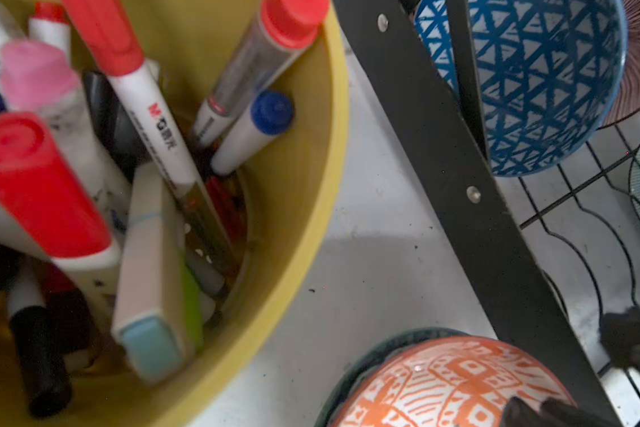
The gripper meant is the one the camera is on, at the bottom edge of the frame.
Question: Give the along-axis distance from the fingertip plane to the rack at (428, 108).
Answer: 12.8 cm

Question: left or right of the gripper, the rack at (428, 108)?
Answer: right

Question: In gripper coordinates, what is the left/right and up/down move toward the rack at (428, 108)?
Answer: right 5.3 cm, up 4.0 cm

